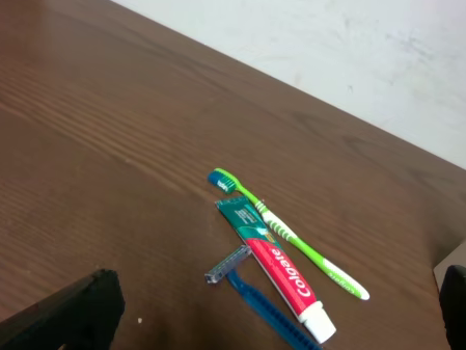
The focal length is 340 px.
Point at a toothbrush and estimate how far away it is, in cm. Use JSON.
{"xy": [221, 177], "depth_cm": 33.3}
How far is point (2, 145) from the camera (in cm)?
27.8
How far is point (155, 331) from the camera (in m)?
0.214
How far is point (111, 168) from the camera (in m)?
0.302
